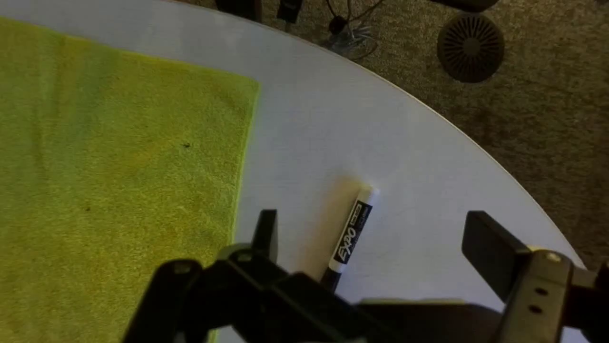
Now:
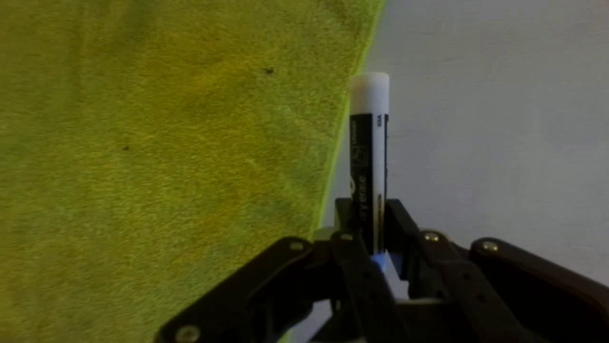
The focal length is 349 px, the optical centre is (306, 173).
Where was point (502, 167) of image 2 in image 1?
[339, 192]
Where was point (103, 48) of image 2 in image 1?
[59, 138]
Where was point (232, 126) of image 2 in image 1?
[165, 185]
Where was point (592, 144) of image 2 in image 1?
[387, 173]
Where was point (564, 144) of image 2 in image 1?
[372, 174]
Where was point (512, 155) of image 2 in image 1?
[345, 184]
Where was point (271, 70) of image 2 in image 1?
[188, 145]
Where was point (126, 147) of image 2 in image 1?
[88, 209]
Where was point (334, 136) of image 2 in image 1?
[235, 184]
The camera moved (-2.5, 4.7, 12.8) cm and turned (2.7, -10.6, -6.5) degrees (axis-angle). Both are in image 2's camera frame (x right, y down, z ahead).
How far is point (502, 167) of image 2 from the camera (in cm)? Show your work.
Same point in image 1: (339, 192)
Lens distortion: small
Corrected for the turn = (339, 192) rotated by (-2.7, 10.6, 6.5) degrees = (403, 217)
Disparity in x = 403 - 502 = -99 px
Pixels from centre = 403 - 306 = 97 px
Depth = (focal length * move right - pixels from centre * move ahead) / disparity = (349 * (-2.5) - 97 * 12.8) / (-99) = (-872.5 - 1241.6) / (-99) = -2114.1 / (-99) = 21.4 cm
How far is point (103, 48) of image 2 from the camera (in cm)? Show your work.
Same point in image 1: (59, 138)
Lens distortion: small
Corrected for the turn = (59, 138) rotated by (-2.7, 10.6, 6.5) degrees = (150, 136)
Disparity in y = 136 - 48 = 88 px
Pixels from centre = 136 - 173 = -37 px
Depth = (focal length * move down - pixels from centre * move ahead) / disparity = (349 * 4.7 - (-37) * 12.8) / 88 = (1640.3 - (-473.6)) / 88 = 2113.9 / 88 = 24.0 cm
